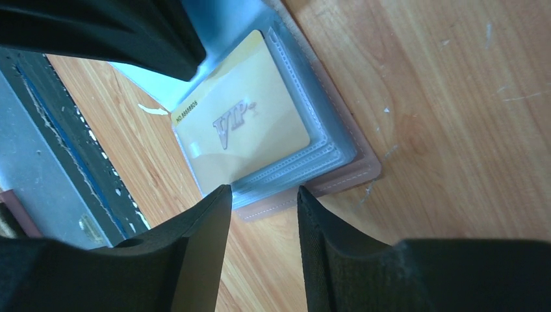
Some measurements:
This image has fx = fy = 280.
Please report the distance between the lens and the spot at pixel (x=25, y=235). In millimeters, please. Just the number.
552
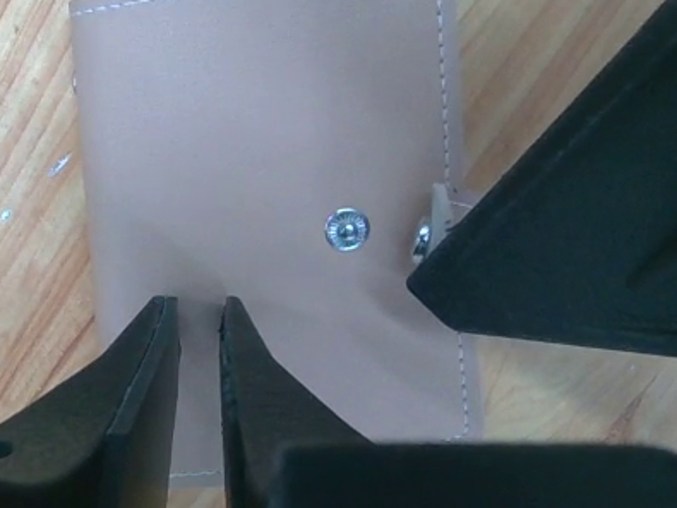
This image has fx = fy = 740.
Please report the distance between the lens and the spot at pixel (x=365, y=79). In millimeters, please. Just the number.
153
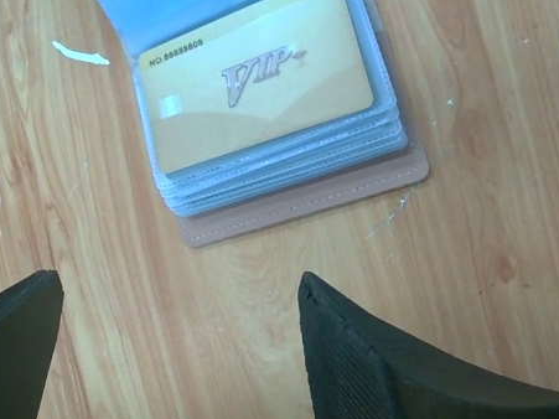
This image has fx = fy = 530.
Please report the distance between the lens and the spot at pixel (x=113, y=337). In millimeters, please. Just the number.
245
